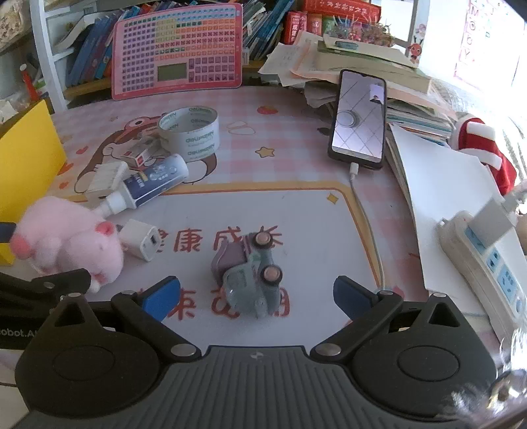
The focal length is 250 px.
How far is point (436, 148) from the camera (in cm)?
33.4
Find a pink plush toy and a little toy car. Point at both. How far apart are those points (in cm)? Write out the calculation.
Pink plush toy: at (53, 227), depth ≈ 14.3 cm
Little toy car: at (244, 268), depth ≈ 16.3 cm
Offset across the image ≈ 15.3 cm
Depth offset = 16.3 - 14.3 = 2.0 cm
Total distance = √(offset across the image² + depth offset²) = √(15.3² + 2.0²) = 15.4 cm
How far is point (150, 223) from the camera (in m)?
0.235
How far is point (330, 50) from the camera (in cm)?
32.4
